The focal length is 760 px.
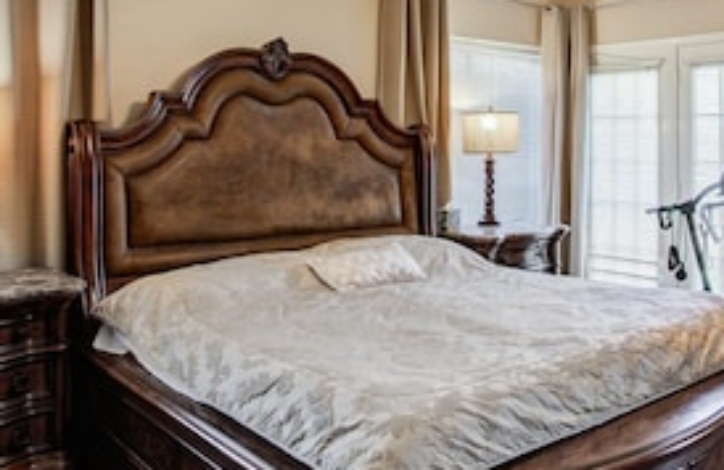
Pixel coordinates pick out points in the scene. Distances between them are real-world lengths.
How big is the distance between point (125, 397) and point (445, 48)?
3.03 meters

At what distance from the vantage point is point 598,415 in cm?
237

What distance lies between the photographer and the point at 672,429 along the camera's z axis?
2.37 metres

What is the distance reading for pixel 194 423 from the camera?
2627 millimetres

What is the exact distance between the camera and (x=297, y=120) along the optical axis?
4.22 metres

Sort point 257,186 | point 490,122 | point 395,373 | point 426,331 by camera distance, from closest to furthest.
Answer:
point 395,373 → point 426,331 → point 257,186 → point 490,122

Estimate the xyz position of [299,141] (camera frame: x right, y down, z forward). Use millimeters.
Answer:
(-335, -534, 4218)

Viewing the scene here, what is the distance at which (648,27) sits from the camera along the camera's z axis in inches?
209

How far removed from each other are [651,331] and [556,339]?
0.36m

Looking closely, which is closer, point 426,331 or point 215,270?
point 426,331

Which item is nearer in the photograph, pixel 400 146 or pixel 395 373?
pixel 395 373

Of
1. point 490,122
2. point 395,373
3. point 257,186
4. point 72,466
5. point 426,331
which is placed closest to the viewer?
point 395,373

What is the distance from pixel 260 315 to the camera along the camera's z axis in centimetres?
308

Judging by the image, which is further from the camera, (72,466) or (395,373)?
(72,466)

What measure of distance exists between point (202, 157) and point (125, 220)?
0.49m

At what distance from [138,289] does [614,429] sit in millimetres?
1983

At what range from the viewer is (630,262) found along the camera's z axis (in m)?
5.70

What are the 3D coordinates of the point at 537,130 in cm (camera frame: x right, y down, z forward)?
(139, -83, 584)

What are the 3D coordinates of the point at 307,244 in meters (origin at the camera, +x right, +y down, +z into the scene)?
(-0.28, 0.03, 4.22)

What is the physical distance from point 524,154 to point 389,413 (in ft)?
13.5

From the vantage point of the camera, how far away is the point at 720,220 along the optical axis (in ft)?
16.7

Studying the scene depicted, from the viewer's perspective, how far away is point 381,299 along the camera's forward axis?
3.37 meters

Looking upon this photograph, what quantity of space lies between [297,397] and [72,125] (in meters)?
1.99
